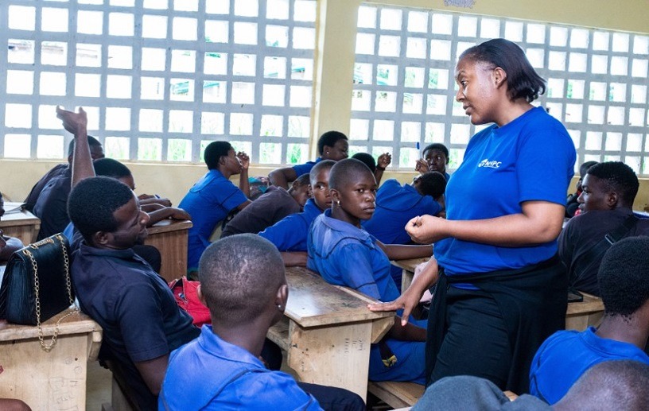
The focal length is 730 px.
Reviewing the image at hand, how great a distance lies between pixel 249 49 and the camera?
6.57 m

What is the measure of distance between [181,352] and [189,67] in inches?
205

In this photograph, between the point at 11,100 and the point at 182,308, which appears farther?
the point at 11,100

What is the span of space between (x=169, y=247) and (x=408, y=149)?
354cm

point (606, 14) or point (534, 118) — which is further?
point (606, 14)

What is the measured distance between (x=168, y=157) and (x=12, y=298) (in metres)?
4.60

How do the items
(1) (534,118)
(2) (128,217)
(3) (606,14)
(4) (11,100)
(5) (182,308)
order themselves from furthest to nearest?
(3) (606,14) → (4) (11,100) → (5) (182,308) → (2) (128,217) → (1) (534,118)

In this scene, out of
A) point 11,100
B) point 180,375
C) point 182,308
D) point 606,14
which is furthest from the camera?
point 606,14

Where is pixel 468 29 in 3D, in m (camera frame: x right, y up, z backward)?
(1.44, 1.75, -7.22)

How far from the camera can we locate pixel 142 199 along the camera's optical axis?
188 inches

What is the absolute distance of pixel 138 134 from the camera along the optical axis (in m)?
6.41

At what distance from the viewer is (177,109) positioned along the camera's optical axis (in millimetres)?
6469

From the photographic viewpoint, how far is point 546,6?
7297 millimetres

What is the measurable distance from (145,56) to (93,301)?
458 centimetres

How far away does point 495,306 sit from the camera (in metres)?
1.98

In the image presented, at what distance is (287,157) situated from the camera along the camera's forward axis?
22.5 feet

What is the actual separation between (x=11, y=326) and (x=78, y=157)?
4.14 ft

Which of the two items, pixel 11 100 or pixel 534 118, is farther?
pixel 11 100

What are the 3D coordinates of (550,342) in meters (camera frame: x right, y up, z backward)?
(0.57, -0.34, -1.82)

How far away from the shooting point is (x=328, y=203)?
3.65 meters

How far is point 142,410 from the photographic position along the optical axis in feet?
7.61

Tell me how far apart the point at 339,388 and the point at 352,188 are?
3.55ft

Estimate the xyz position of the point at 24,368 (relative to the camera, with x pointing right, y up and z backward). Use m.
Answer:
(-0.88, -0.48, -2.12)
